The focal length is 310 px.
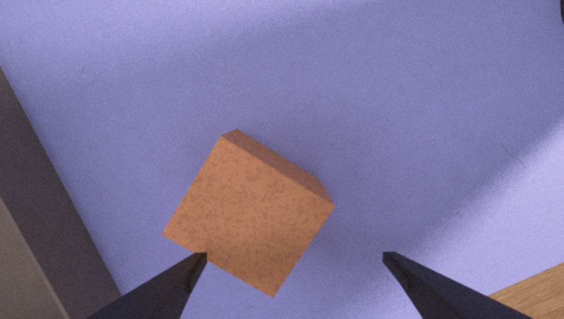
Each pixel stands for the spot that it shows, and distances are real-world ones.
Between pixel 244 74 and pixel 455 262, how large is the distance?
0.229 m

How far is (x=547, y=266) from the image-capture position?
10.14 inches

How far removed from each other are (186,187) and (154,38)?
113 mm

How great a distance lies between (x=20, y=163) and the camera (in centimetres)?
21.2

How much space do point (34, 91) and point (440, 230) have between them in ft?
1.091

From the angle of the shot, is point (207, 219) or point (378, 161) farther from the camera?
point (378, 161)

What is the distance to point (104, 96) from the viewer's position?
23.1 centimetres

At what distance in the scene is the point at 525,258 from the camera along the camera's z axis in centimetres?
25.6

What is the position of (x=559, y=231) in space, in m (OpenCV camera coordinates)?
(0.227, 0.059, 0.253)

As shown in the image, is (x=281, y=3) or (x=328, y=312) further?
(x=328, y=312)

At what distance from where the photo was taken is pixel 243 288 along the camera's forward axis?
0.257 metres

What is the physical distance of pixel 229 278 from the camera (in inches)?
10.05

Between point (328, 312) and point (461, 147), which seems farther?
point (328, 312)

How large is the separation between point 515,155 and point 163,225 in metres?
0.284

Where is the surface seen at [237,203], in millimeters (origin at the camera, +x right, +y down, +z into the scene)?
(-25, 25, 174)

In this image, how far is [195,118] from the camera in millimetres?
234

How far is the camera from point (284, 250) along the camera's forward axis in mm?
179

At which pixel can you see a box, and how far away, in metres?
(250, 212), 0.175 metres
